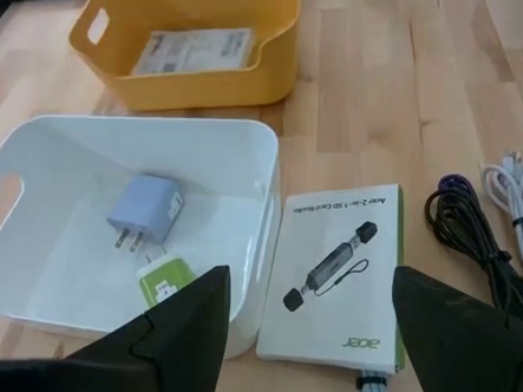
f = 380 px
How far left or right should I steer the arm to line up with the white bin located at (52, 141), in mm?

Left 181 millimetres

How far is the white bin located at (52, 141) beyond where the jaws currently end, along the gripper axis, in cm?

19.1 centimetres

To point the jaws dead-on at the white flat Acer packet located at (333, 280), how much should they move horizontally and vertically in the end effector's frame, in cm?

Right 2.4 centimetres and down 6.4 centimetres

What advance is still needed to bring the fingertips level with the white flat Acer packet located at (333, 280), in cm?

11.5 centimetres

